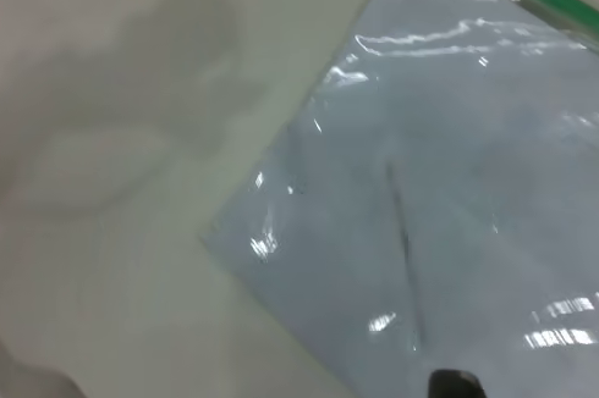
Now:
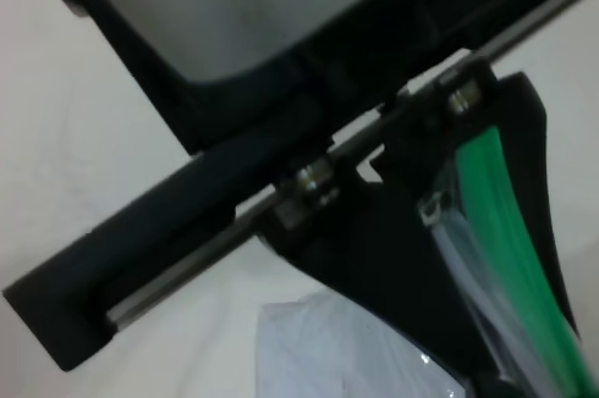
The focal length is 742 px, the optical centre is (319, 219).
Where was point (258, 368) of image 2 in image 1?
[279, 122]
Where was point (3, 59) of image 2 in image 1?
out of view
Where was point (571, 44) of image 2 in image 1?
out of view
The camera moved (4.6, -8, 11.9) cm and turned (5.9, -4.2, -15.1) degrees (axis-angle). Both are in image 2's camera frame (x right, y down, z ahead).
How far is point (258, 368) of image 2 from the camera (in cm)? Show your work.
Match in image 1: (279, 122)
Lens distortion: small
Without the rotation = (279, 122) rotated by (-5.9, 4.2, 15.1) degrees = (349, 198)
Disparity in y = 198 - 368 = -170 px
Pixels from centre = 198 - 219 = -21 px
Depth = (focal length * move down - pixels from centre * move ahead) / disparity = (742 * (-8) - (-21) * 11.9) / (-170) = (-5936 - (-249.9)) / (-170) = -5686.1 / (-170) = 33.4 cm
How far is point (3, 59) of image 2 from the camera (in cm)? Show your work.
Match in image 1: out of view, so can't triangulate
Estimated depth ~ 52.9 cm
